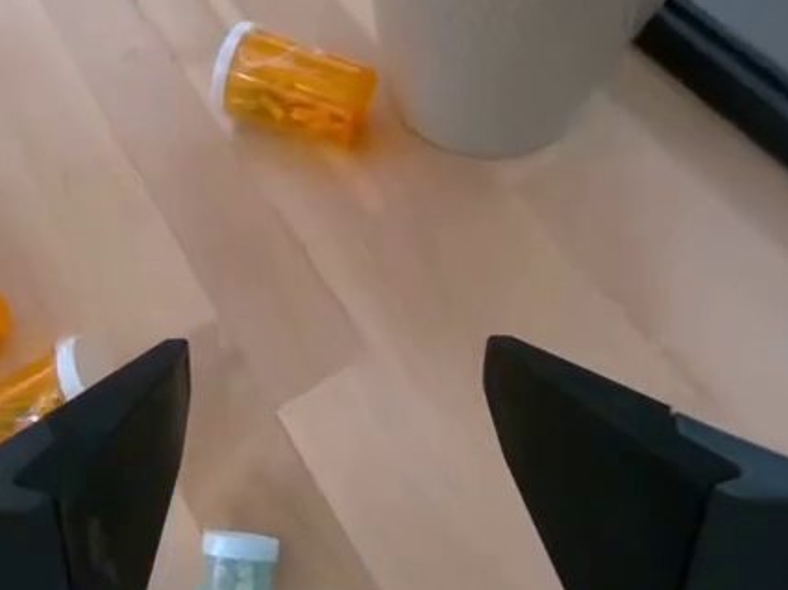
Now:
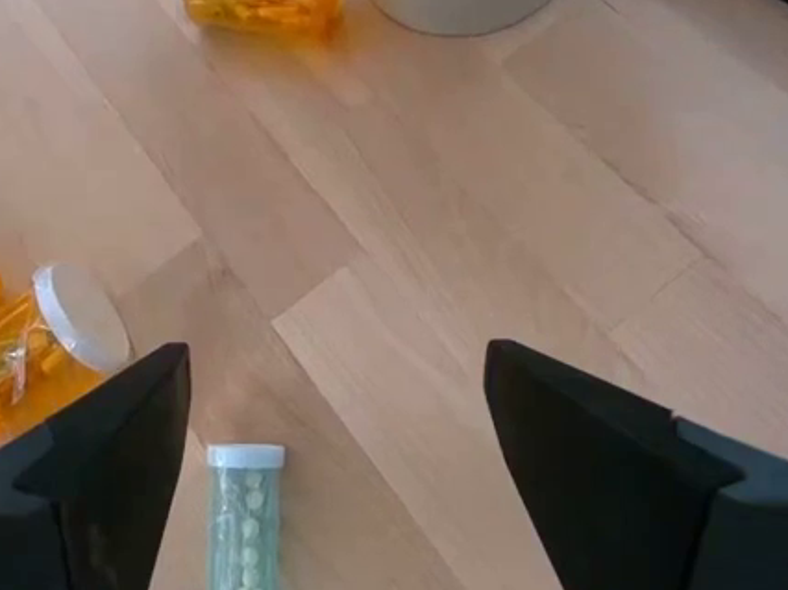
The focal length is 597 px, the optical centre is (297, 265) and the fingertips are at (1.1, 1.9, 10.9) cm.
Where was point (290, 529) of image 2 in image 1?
out of view
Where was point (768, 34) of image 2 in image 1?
[761, 188]
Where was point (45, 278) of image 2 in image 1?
[67, 347]
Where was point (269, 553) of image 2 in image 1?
out of view
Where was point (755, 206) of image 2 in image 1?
[740, 346]
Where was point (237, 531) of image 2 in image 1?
out of view
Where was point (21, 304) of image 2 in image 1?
[39, 369]
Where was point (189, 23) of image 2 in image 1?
[225, 115]
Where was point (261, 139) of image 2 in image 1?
[282, 232]
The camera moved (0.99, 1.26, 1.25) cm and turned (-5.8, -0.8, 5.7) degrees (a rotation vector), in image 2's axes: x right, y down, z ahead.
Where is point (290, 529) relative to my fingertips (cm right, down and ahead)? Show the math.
In image 1: out of view, so can't triangulate
Estimated depth ~ 21.0 cm
Right of the camera = (x - centre x) * depth / focal length = (290 - 297) * 21.0 / 597 = -0.2 cm
Down from the camera = (y - centre y) * depth / focal length = (529 - 265) * 21.0 / 597 = 9.3 cm
From the fingertips = (right, down, depth) - fingertips = (-0.2, 9.3, 21.0) - (1.1, 1.9, 10.9) = (-1.3, 7.4, 10.1) cm
Between the fingers? no
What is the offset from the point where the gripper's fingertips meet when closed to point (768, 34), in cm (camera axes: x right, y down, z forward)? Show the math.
In image 1: (761, 188)
Lens distortion: small
Without the rotation = (761, 188) rotated by (5.8, 0.8, -5.7) degrees = (772, 76)
Disparity in y = 76 - 34 = 42 px
Pixels from centre = 76 - 265 = -189 px
Depth = (focal length * move down - pixels from centre * move ahead) / disparity = (597 * 1.26 - (-189) * 1.25) / 42 = (752.22 - (-236.25)) / 42 = 988.47 / 42 = 23.5 cm
Right of the camera ~ 18.8 cm
Down from the camera ~ -9.2 cm
From the fingertips = (right, down, depth) - fingertips = (18.8, -9.2, 23.5) - (1.1, 1.9, 10.9) = (17.7, -11.1, 12.6) cm
Between the fingers? no
